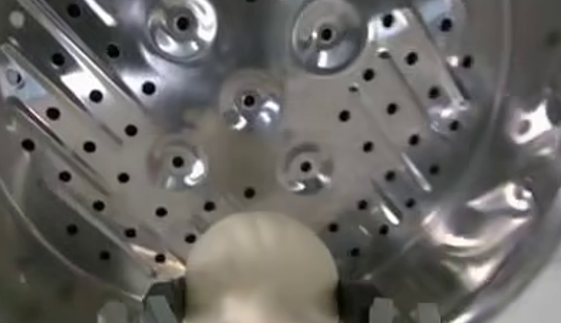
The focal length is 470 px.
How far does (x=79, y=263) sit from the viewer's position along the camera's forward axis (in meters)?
0.270

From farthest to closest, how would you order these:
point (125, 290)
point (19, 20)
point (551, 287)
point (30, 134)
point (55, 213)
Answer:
1. point (551, 287)
2. point (125, 290)
3. point (55, 213)
4. point (30, 134)
5. point (19, 20)

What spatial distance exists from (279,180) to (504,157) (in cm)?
12.3

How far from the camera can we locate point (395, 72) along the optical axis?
0.260 meters

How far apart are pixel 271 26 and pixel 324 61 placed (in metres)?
0.033

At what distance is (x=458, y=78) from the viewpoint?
26.8 centimetres

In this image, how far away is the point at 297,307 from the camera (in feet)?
0.717

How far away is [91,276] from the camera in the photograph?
0.893ft

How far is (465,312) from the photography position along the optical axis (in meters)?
0.239

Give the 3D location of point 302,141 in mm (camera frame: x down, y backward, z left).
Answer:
(-11, -265, -11)

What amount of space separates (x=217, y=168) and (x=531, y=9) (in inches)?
6.87

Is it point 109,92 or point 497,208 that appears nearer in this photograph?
point 109,92

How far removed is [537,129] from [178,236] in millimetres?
199

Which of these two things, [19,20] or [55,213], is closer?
[19,20]

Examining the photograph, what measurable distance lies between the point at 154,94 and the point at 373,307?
5.80 inches

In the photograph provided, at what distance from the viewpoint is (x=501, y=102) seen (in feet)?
0.890

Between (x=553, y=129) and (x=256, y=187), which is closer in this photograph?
(x=553, y=129)

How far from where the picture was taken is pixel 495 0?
0.250 metres

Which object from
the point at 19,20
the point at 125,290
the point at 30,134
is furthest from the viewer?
the point at 125,290

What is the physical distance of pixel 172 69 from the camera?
0.774ft

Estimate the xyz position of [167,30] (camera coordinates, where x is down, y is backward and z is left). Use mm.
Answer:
(-64, -228, 56)

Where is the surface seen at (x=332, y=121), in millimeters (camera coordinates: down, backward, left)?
(-22, -264, -28)

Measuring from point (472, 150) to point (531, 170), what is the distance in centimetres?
4.2
